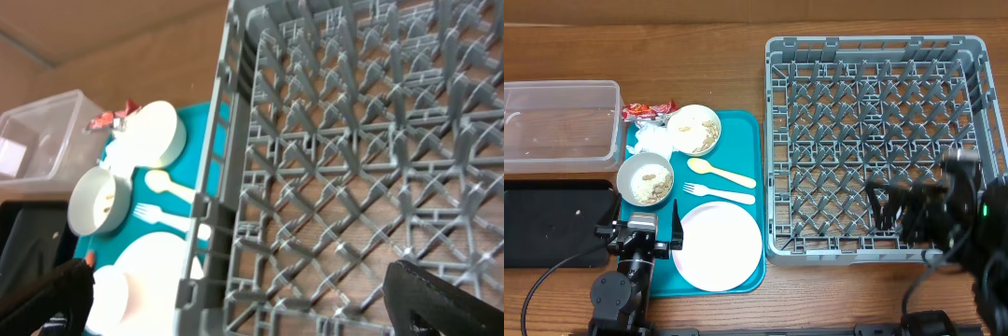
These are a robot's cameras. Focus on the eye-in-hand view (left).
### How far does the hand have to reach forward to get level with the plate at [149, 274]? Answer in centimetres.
Roughly 27.7 cm ahead of the tips.

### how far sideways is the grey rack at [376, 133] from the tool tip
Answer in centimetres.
16.5 cm right or so.

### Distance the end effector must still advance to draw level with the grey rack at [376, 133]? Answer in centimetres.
28.7 cm from the fingertips.

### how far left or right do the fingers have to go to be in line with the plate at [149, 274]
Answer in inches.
Roughly 5.2 in left for the plate at [149, 274].

